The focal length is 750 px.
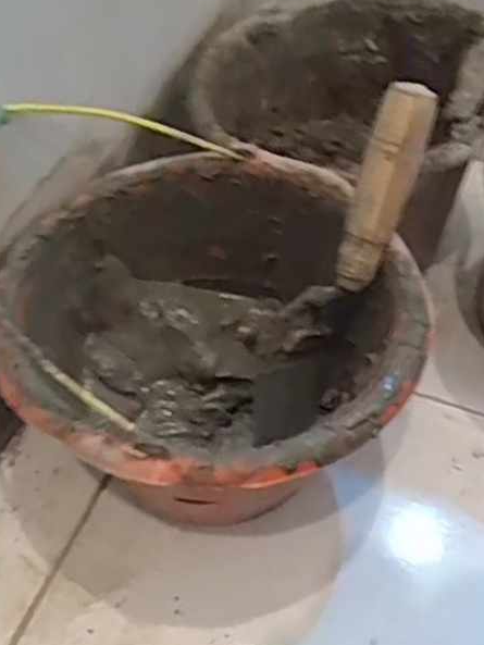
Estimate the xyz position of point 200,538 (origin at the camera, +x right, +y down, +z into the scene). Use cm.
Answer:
(-3.4, 17.7, 59.8)

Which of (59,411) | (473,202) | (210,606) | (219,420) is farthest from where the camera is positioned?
(473,202)

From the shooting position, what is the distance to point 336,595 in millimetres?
575

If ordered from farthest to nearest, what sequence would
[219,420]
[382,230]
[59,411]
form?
[219,420]
[382,230]
[59,411]

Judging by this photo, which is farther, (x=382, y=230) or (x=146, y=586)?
(x=146, y=586)

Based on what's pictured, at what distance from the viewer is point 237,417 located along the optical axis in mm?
626

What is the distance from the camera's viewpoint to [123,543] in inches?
23.54

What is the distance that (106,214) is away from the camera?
59.7 cm

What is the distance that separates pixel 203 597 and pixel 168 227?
299mm

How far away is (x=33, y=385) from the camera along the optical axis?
18.12 inches

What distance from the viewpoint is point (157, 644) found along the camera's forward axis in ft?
1.787

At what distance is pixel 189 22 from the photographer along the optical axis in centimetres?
82.0

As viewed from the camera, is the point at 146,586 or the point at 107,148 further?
the point at 107,148

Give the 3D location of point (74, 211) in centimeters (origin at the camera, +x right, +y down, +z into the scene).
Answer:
(-12.7, -8.4, 56.5)

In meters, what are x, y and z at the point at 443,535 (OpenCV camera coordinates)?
(0.162, 0.172, 0.602)

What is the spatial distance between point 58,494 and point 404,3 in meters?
0.564

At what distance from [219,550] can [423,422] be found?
0.712 ft

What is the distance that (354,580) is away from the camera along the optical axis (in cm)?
58.2

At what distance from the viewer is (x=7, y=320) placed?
0.433 m

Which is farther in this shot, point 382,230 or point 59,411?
point 382,230

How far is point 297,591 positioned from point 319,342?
0.642 ft

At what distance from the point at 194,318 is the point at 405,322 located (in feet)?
0.699

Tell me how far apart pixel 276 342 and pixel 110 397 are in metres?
0.150
